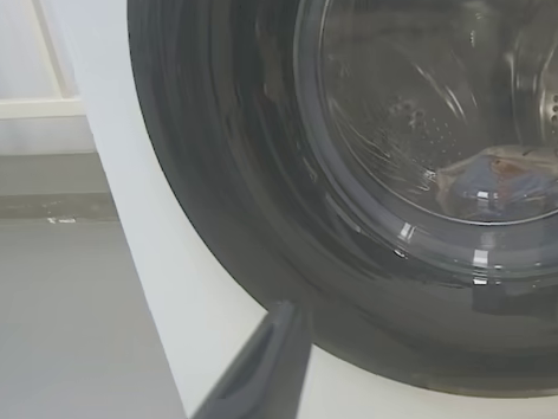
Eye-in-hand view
Pixel x=534, y=108 is less than 0.8 metres from camera, true?
[A] Yes
[B] No
Answer: [A]
What's the camera's distance to pixel x=62, y=295?
[A] 0.356 metres
[B] 1.193 metres
[C] 0.652 metres
Answer: [B]
How far from the camera would you say pixel x=129, y=140 is?
[A] 0.721 metres
[B] 0.475 metres
[C] 1.666 metres
[D] 1.096 metres
Answer: [B]
distance from camera to pixel x=318, y=127?
[A] 0.247 metres
[B] 0.136 metres
[C] 0.447 metres
[D] 0.075 metres
Answer: [C]
Distance of pixel x=534, y=108 relative to pixel x=43, y=218?
[A] 1.263 metres
[B] 0.651 metres
Answer: [A]
Order pixel x=317, y=237 and pixel x=40, y=225 by distance to the camera: which is closest?
[A] pixel x=40, y=225
[B] pixel x=317, y=237
Answer: [B]
Please determine how far apart pixel x=62, y=295 and pixel x=317, y=237 are.
[A] 1.210 metres
[B] 0.616 metres
[C] 0.863 metres
[D] 0.439 metres
Answer: [C]
what is distance between pixel x=129, y=140 and pixel x=318, y=127
[A] 0.304 metres
[B] 0.138 metres
[C] 0.667 metres
Answer: [B]
